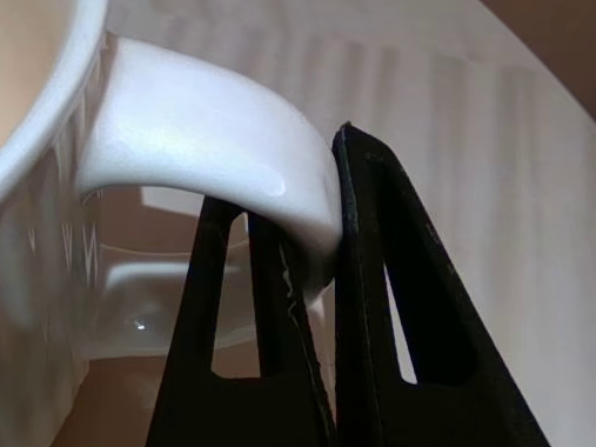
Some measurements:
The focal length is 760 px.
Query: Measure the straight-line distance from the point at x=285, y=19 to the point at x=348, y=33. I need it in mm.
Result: Roughly 19 millimetres in a straight line.
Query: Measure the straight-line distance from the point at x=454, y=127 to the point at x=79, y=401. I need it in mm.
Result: Roughly 125 millimetres in a straight line.
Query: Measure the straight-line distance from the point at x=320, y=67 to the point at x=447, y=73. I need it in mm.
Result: Roughly 40 millimetres in a straight line.
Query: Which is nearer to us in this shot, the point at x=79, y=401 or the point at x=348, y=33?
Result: The point at x=79, y=401 sits closer.
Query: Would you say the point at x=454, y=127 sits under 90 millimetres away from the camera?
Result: no
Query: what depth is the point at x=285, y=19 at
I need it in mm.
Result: Roughly 220 millimetres.
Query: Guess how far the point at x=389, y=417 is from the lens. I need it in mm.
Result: The depth is 79 millimetres.
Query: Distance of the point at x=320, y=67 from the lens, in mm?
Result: I'd say 214 millimetres.
